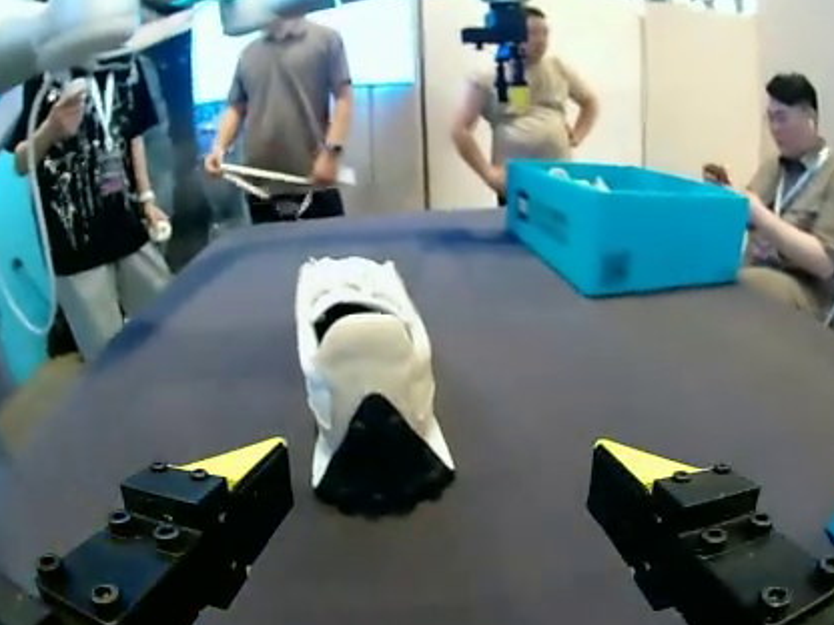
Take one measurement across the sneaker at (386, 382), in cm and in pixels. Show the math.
Real size ≈ 7.7 cm
Edge pixels: (305, 391), (434, 377)
Size in the image = √((434 - 305)² + (391 - 377)²) = 130 px
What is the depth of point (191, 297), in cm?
56.2
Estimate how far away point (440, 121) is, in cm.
196.5
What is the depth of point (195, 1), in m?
0.483
